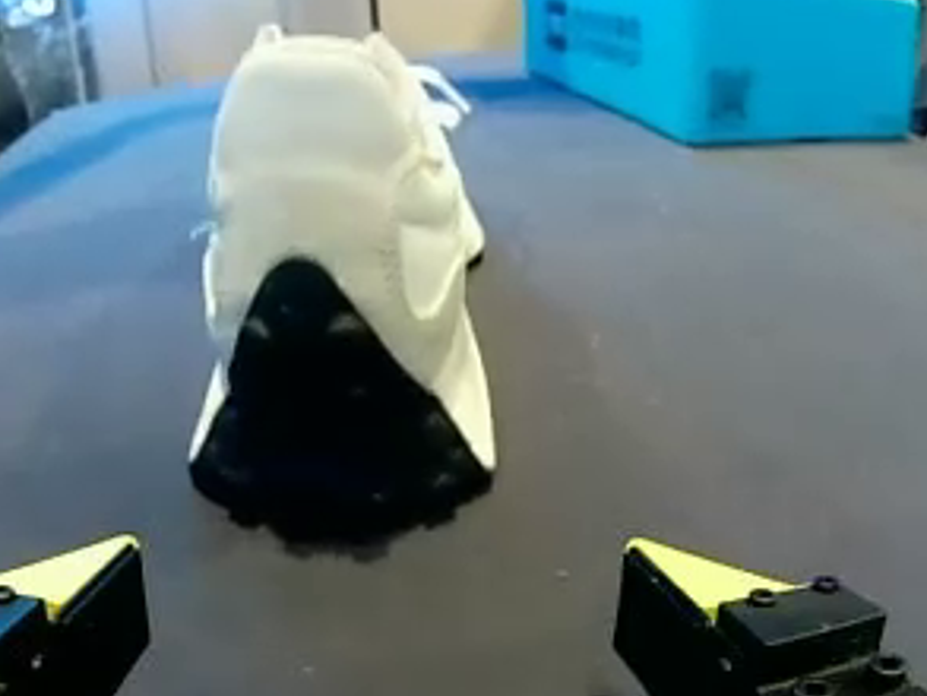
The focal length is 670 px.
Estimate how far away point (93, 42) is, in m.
1.927
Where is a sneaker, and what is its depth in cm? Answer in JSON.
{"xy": [340, 295], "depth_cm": 14.6}
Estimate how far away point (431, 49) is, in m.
1.999
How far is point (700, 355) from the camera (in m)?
0.236
